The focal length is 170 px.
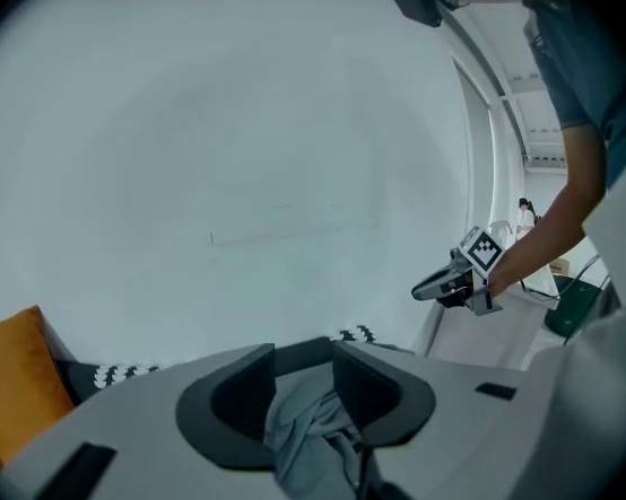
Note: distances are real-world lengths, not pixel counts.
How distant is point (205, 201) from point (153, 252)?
0.529ft

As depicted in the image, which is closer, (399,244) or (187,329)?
(187,329)

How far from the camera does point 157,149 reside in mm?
257

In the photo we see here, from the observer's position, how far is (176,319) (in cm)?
31.2

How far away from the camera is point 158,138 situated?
25.2 centimetres

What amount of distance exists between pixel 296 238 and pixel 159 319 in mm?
388

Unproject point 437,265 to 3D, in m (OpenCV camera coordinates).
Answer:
(0.563, 0.067, 0.685)

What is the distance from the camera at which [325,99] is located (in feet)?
1.272

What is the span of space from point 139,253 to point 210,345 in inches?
11.02

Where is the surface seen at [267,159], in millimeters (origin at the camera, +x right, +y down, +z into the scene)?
(-103, -210, 361)

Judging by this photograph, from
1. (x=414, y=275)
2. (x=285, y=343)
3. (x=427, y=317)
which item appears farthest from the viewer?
(x=427, y=317)

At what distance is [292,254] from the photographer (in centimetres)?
41.2

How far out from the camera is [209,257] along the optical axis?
0.335 meters

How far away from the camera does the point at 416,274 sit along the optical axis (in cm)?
62.4

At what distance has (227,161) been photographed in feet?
1.071

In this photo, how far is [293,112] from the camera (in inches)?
14.30

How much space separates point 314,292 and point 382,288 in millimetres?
253

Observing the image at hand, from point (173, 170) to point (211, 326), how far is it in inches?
14.56

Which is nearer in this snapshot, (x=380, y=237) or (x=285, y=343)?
(x=285, y=343)

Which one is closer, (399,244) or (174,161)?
(174,161)

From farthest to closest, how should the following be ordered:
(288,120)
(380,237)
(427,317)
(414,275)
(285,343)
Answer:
(427,317)
(414,275)
(380,237)
(285,343)
(288,120)

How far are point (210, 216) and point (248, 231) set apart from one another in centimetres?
8.9

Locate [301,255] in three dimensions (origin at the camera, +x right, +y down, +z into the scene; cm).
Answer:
(-2.9, 1.4, 42.2)
